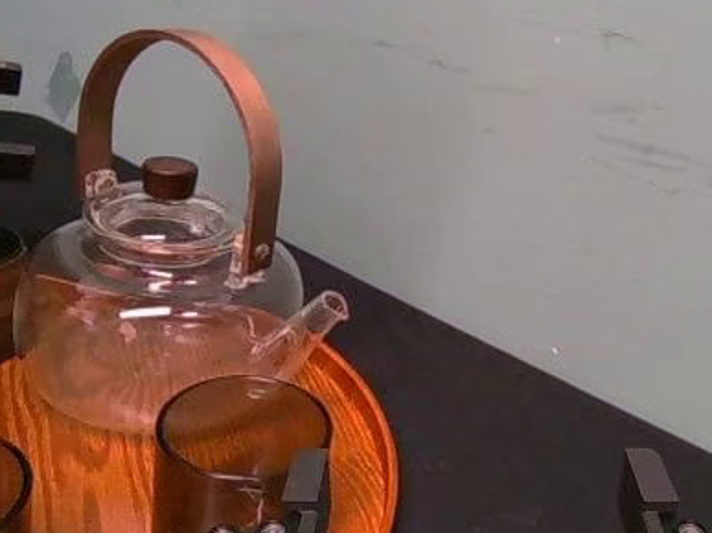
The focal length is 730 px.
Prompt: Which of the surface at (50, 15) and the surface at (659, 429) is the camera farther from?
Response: surface at (50, 15)

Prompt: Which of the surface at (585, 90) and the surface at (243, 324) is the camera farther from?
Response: surface at (585, 90)

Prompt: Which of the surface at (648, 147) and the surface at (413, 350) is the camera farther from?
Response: surface at (413, 350)

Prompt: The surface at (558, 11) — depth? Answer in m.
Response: 0.437

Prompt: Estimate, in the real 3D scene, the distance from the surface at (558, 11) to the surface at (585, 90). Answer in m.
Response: 0.053

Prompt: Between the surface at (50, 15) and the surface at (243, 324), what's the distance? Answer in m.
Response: 0.651

